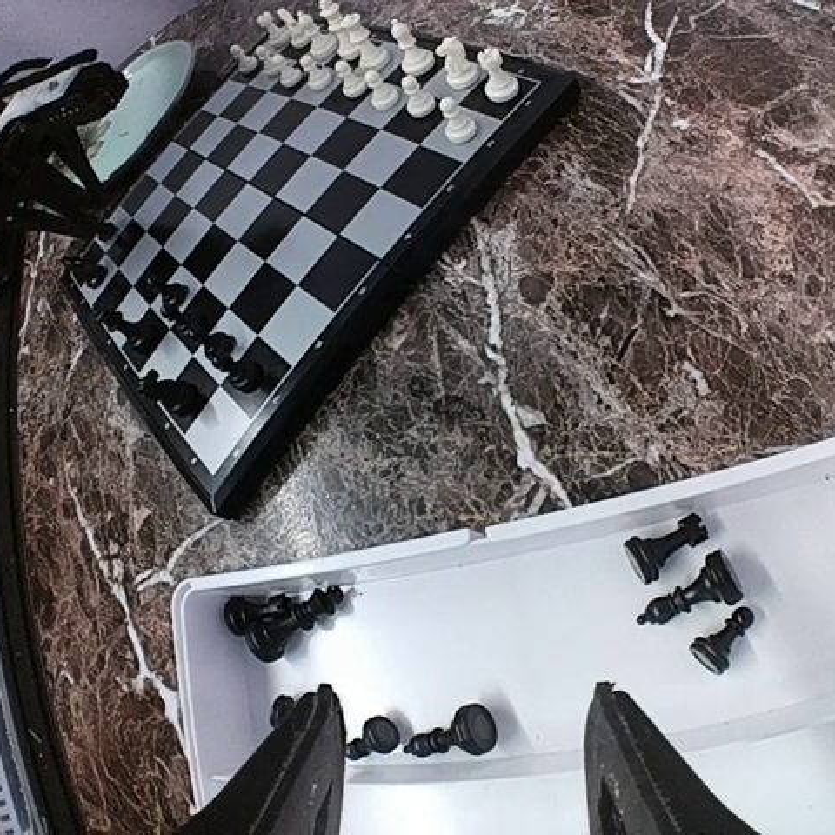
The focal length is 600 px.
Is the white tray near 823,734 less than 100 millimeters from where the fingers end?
No.
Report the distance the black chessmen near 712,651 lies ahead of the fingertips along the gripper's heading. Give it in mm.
62 millimeters.
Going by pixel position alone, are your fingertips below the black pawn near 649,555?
Yes.
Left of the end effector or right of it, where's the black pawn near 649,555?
Right.
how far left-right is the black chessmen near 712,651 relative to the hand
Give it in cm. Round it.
Right: 8 centimeters.
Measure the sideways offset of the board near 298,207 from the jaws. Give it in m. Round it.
Left: 0.09 meters.
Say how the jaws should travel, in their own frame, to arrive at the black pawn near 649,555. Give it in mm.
Right: 62 millimeters, down: 37 millimeters and forward: 90 millimeters.
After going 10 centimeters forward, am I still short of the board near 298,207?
Yes.
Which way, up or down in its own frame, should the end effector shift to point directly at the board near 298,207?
Up.
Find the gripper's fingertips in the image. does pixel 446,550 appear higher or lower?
Higher.
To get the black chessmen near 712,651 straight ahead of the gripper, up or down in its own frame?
Down.
